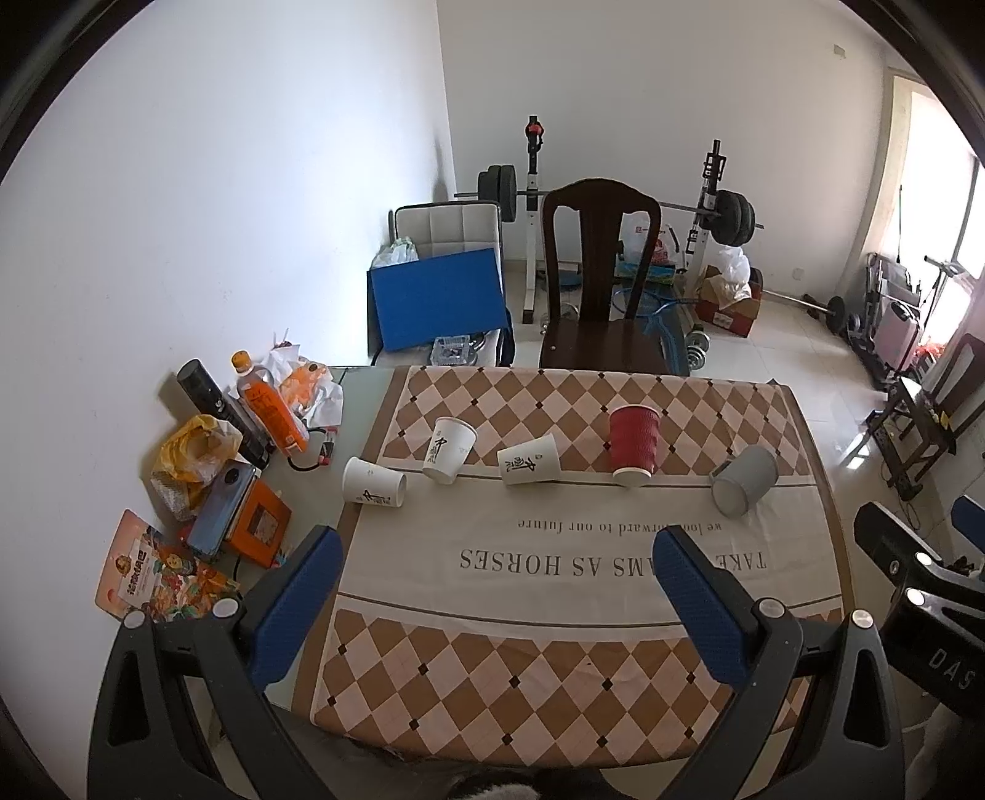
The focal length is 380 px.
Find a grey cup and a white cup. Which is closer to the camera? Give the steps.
Grey cup: at (743, 480), depth ≈ 47.0 cm
White cup: at (374, 484), depth ≈ 53.7 cm
Depths: 47.0 < 53.7
Answer: grey cup
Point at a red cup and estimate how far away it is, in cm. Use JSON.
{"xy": [635, 447], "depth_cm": 54.0}
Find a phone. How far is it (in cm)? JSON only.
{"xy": [222, 514], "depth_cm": 42.7}
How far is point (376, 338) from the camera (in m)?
1.26
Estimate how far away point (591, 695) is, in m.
0.37
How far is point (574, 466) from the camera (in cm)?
60.2
